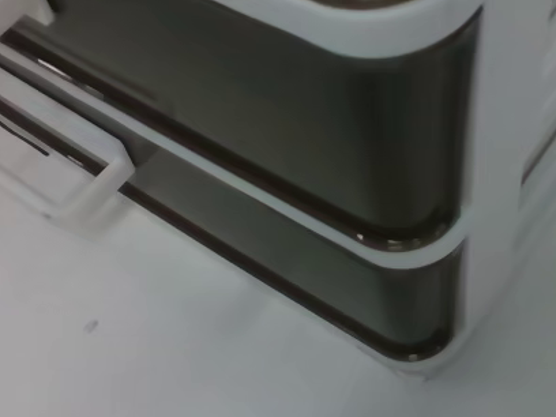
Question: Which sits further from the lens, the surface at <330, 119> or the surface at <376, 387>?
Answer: The surface at <376, 387>

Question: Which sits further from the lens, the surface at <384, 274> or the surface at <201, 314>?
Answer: The surface at <201, 314>

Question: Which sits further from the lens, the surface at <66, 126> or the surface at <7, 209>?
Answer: The surface at <7, 209>

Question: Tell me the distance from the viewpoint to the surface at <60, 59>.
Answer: ~25.7 cm

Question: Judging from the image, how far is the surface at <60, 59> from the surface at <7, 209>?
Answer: ~12.5 cm

